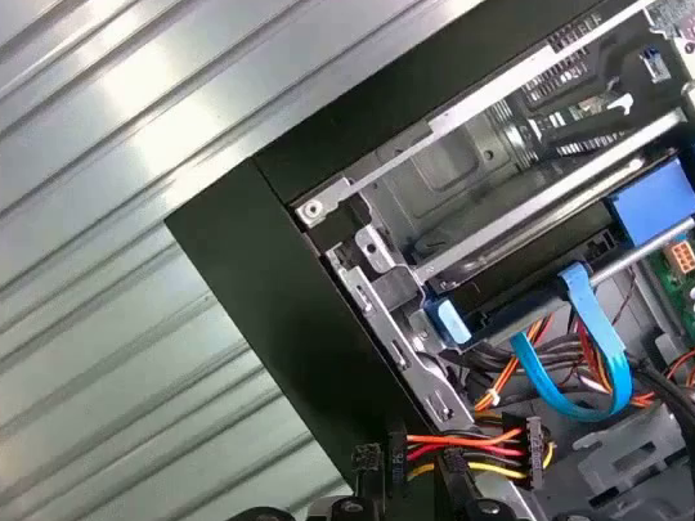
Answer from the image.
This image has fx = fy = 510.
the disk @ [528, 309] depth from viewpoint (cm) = 18
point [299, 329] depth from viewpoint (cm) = 17
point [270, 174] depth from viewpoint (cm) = 16
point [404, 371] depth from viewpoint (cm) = 17
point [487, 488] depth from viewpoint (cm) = 18
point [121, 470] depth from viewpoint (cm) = 36
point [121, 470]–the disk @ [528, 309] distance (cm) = 32
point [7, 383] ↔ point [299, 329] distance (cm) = 30
